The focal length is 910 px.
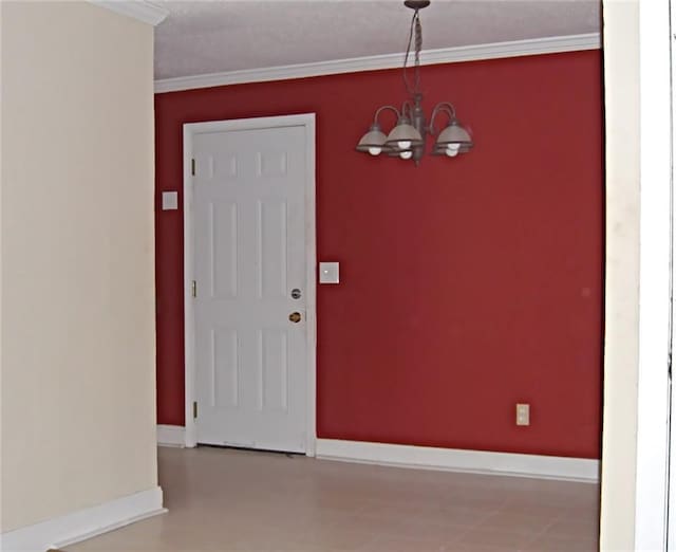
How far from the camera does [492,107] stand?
16.5 ft

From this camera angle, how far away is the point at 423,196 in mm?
5184

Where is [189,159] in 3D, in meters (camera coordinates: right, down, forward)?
(-0.95, -0.75, 5.82)

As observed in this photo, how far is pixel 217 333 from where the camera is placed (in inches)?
228

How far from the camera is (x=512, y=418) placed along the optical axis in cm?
500

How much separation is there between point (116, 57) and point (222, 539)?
215 cm

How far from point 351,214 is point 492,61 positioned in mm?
1183

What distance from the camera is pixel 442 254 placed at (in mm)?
5148

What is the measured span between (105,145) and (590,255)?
8.39ft

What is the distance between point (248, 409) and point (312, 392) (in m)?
0.46

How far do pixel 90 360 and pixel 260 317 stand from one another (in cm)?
185

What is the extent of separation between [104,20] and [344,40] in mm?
1370

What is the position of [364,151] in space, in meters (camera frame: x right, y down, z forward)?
(0.14, -0.66, 4.85)

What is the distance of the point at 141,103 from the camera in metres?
4.18

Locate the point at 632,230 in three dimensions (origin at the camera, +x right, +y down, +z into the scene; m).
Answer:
(0.41, -0.06, 1.25)

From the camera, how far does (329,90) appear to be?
17.8ft

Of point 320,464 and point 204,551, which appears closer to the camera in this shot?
point 204,551

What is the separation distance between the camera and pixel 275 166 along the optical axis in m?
5.56

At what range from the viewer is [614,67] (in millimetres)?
1279

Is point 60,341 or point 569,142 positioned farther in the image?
point 569,142

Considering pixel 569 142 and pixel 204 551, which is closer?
pixel 204 551
